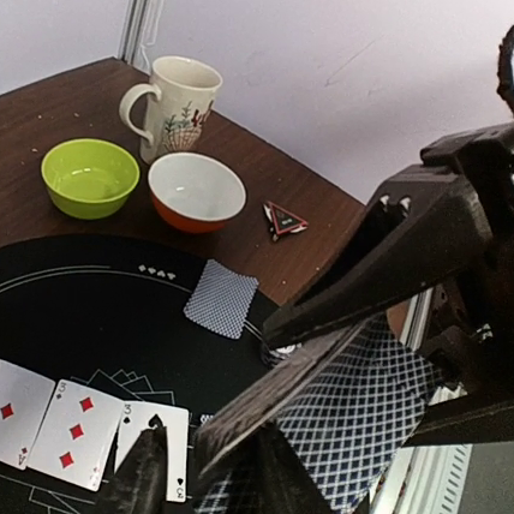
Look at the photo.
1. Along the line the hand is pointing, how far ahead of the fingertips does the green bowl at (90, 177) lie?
405 millimetres forward.
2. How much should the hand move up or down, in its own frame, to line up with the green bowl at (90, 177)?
You'd move 48 millimetres down.
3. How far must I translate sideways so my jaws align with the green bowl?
152 millimetres to the left, more or less.
